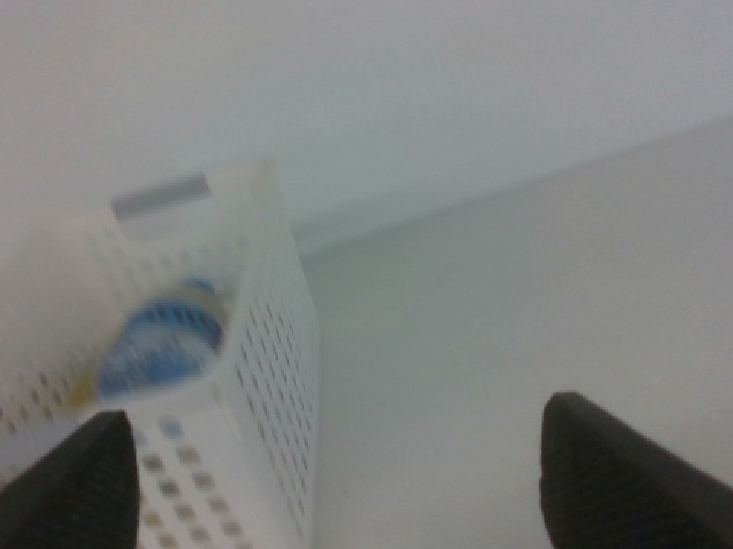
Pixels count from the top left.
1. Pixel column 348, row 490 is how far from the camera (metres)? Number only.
0.406
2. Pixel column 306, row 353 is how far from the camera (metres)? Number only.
0.460
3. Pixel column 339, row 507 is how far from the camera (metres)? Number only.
0.395
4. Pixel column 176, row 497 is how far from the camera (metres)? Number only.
0.283
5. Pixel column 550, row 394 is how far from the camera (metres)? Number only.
0.426
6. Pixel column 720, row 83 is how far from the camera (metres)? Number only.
0.634
